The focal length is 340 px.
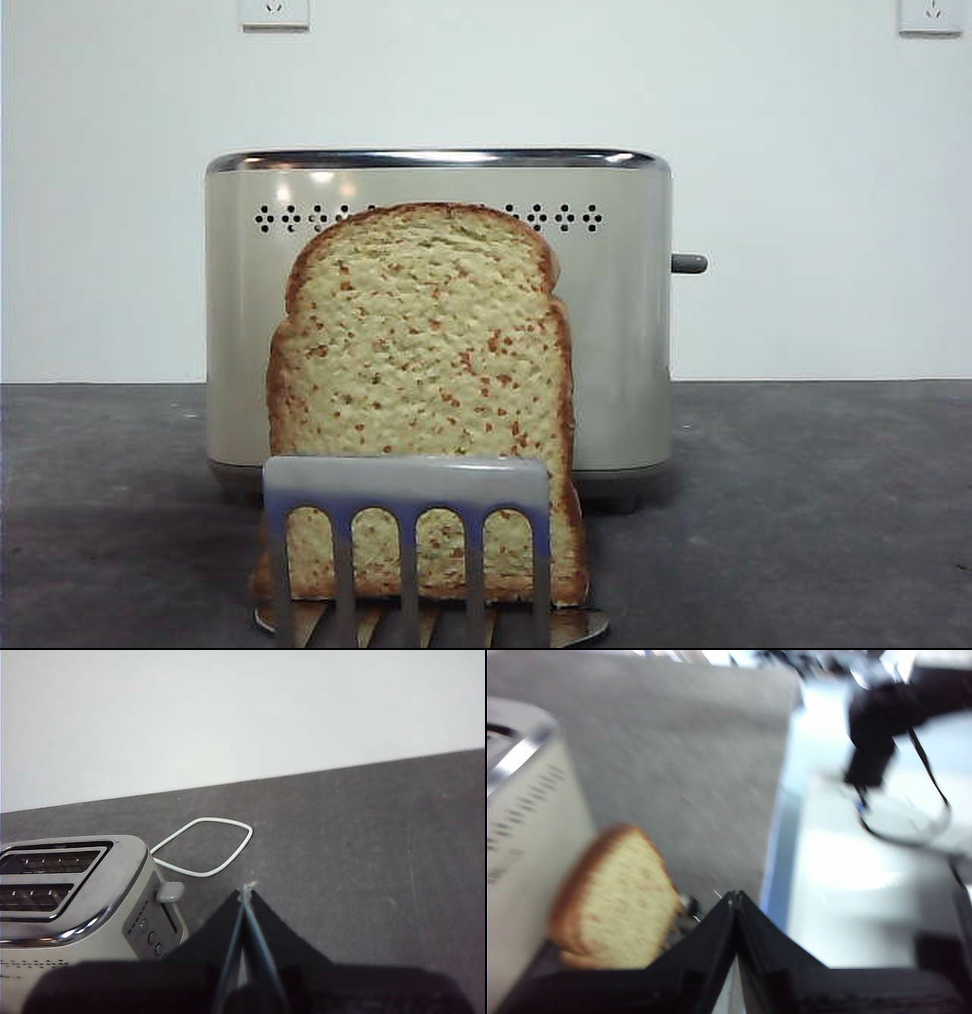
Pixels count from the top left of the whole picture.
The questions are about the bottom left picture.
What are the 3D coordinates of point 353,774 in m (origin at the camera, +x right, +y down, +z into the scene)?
(0.232, -0.124, 0.756)

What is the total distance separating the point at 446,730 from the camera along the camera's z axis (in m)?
0.71

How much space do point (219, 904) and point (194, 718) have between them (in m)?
0.43

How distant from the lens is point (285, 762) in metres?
0.80

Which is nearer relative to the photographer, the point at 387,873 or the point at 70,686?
the point at 387,873

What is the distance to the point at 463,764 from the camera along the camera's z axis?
696 millimetres

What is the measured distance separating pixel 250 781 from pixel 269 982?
76.1cm

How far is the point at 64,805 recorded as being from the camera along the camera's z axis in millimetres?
931

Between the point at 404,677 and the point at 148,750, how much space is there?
56.7 cm

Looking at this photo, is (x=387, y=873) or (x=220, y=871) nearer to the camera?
(x=387, y=873)

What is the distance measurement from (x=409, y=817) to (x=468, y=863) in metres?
0.13

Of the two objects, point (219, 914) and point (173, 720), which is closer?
point (219, 914)

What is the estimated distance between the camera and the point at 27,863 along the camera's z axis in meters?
0.43

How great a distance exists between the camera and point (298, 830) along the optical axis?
25.06 inches

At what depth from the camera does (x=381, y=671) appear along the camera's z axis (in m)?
0.65

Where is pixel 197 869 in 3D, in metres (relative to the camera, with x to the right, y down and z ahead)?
(-0.091, 0.069, 0.608)

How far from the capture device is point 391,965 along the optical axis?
15.75 inches

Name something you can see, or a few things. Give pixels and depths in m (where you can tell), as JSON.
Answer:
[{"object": "white cable", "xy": [239, 850]}, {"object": "dark table", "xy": [364, 840], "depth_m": 0.579}, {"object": "button", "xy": [151, 937], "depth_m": 0.371}]
